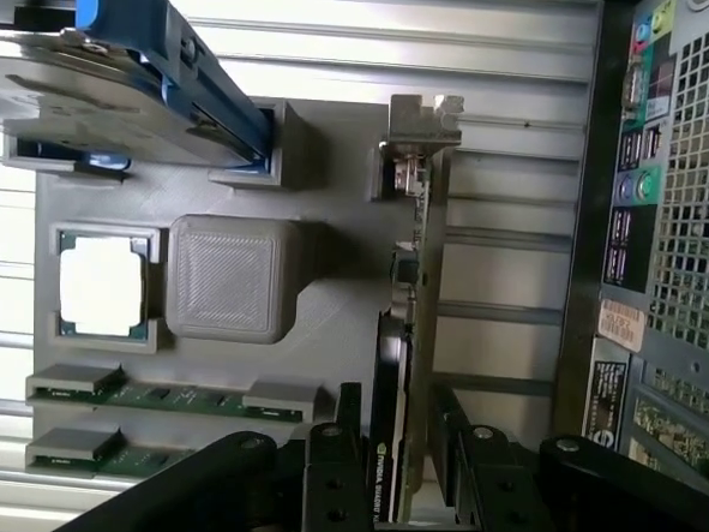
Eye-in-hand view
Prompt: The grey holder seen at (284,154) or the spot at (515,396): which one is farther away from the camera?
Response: spot at (515,396)

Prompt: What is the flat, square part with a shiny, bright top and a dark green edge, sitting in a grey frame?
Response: It is a computer processor (CPU).

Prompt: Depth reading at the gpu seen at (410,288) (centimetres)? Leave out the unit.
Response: 17.5

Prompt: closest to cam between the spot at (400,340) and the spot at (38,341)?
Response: spot at (400,340)

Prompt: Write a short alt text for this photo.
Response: A black robot gripper reaches toward computer parts arranged in a grey holder, with an open computer case at the right.

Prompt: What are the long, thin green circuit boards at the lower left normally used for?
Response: Serving as a computer's memory (RAM).

